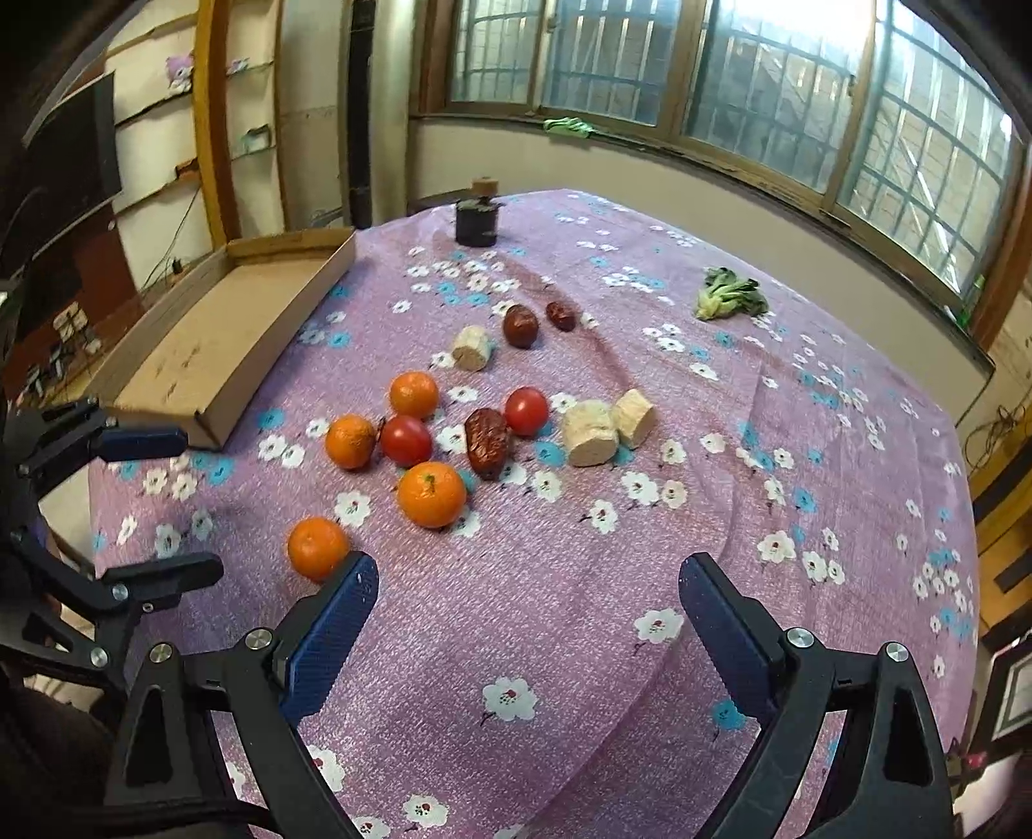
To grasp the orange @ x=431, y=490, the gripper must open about 3.6 centimetres.
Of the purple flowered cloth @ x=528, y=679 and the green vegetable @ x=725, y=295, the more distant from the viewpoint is the green vegetable.
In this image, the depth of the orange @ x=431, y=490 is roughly 19.6 centimetres.
